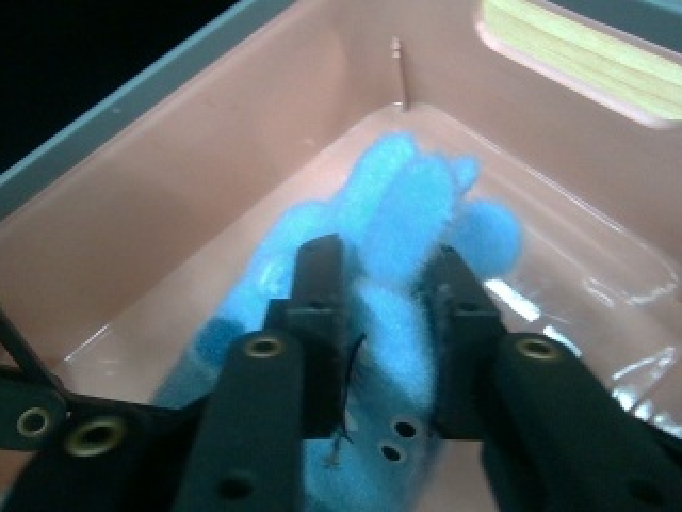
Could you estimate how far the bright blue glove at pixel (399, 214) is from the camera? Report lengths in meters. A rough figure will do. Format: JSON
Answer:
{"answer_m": 0.09}
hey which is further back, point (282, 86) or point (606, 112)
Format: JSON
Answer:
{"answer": "point (282, 86)"}
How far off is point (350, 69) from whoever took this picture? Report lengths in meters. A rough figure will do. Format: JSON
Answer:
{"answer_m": 0.22}
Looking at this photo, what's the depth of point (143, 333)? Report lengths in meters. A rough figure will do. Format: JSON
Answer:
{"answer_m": 0.21}
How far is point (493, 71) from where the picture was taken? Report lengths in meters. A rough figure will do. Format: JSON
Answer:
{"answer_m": 0.19}
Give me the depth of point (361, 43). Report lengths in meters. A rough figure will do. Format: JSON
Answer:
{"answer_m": 0.21}
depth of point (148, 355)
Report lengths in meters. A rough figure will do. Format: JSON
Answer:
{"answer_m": 0.21}
